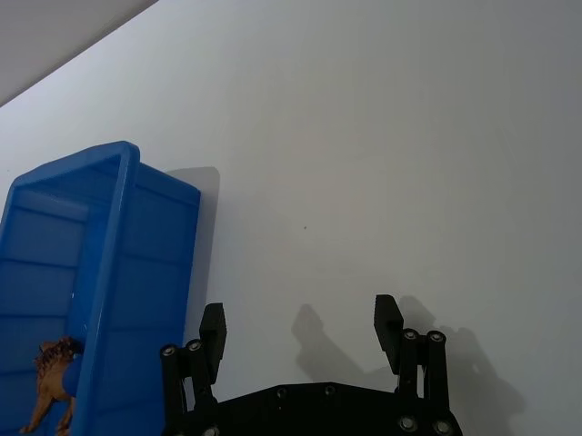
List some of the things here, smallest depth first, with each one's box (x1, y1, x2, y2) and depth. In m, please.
brown lion figurine: [20, 337, 83, 436]; 0.302 m
blue plastic bin: [0, 142, 200, 436]; 0.360 m

